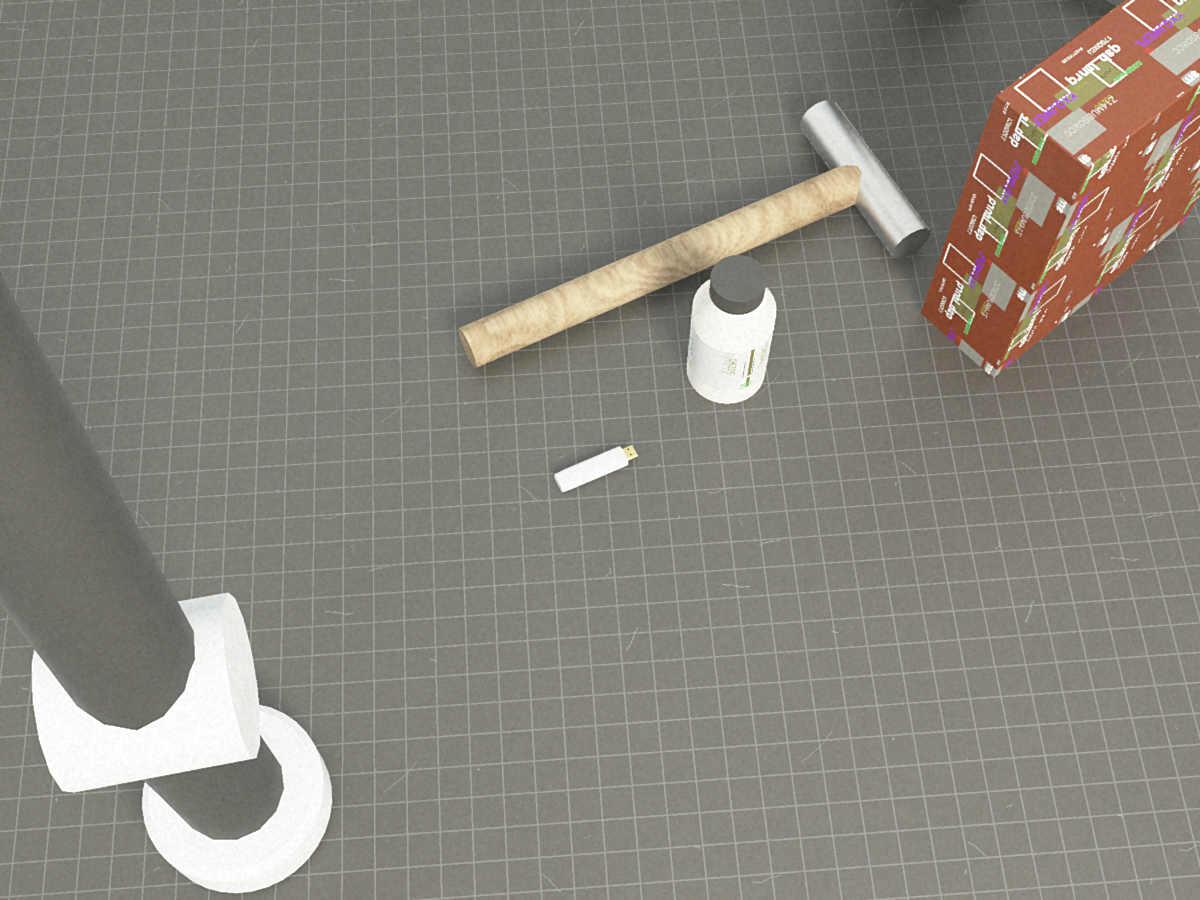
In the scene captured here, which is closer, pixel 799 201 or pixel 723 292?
pixel 723 292

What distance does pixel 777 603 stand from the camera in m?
0.828

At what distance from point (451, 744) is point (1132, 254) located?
0.492m

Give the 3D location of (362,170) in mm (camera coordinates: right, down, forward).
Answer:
(-150, -176, 962)

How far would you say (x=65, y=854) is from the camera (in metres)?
0.767

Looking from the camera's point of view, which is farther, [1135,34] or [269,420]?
[269,420]

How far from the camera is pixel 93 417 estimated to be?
881 mm

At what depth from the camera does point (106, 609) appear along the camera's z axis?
51.4 cm

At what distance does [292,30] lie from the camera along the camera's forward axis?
39.97 inches

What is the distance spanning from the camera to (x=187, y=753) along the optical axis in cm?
59.3

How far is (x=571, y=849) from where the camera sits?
768mm

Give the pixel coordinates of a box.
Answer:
(1073, 180)

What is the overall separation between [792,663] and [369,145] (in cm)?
42.7

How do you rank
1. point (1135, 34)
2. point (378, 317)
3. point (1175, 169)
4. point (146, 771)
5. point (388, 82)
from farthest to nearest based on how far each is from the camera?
point (388, 82) > point (378, 317) > point (1175, 169) > point (1135, 34) > point (146, 771)

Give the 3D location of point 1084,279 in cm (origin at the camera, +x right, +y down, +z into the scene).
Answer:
(27.7, -9.7, 87.0)

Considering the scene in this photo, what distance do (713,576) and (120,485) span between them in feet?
1.108

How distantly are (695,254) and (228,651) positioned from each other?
0.418 m

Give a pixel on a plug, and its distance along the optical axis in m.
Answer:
(594,467), 0.858 m

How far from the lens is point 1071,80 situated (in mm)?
741
